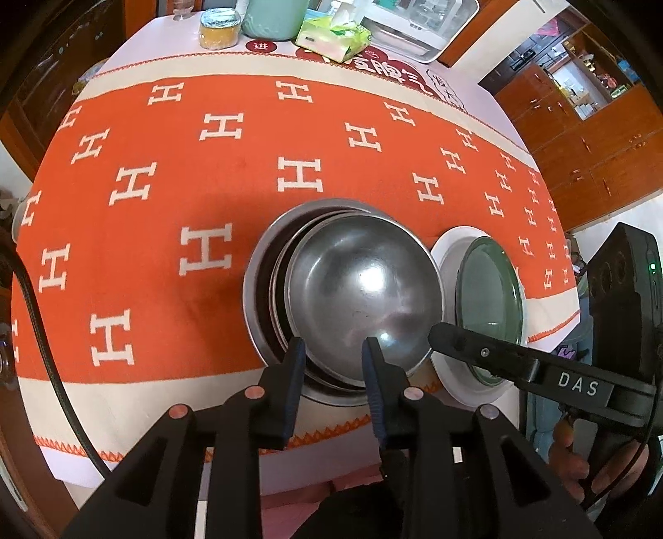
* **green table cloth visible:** No
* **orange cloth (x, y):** (165,174)
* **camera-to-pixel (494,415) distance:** 5.9cm
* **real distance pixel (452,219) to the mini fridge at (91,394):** No mini fridge in view
